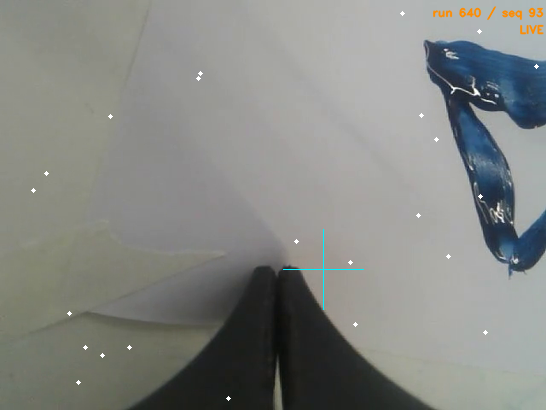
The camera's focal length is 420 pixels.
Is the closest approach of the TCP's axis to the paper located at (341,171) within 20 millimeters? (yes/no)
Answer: no
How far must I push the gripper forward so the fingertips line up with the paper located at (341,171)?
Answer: 39 millimeters
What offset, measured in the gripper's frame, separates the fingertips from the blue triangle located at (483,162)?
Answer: right: 86 millimeters / up: 19 millimeters / forward: 68 millimeters
